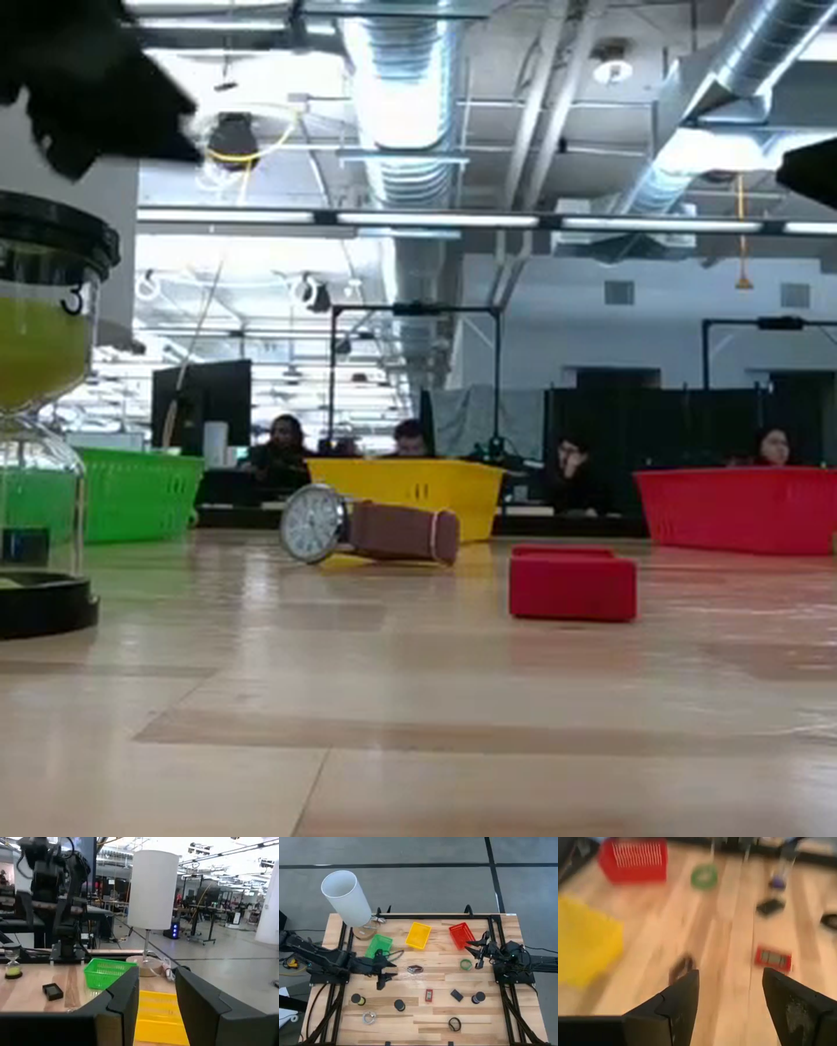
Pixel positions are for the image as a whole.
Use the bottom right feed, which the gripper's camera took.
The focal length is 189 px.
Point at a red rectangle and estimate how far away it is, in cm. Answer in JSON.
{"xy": [773, 958], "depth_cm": 33.8}
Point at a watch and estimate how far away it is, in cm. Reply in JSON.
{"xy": [681, 967], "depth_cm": 32.3}
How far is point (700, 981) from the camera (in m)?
0.310
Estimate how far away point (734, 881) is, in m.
0.498
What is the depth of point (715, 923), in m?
0.396
